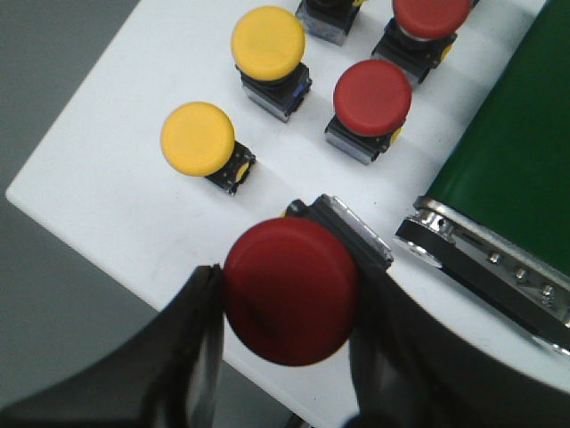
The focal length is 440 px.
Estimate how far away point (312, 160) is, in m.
0.291
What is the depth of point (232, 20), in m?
0.308
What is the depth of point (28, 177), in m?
0.303
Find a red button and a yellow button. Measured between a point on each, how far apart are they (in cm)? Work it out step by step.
Red button: pixel (289, 274), depth ≈ 11.3 cm
Yellow button: pixel (268, 37), depth ≈ 22.5 cm
Offset across the image ≈ 10.1 cm
Depth offset = 22.5 - 11.3 = 11.2 cm
Total distance = √(offset across the image² + depth offset²) = √(10.1² + 11.2²) = 15.1 cm
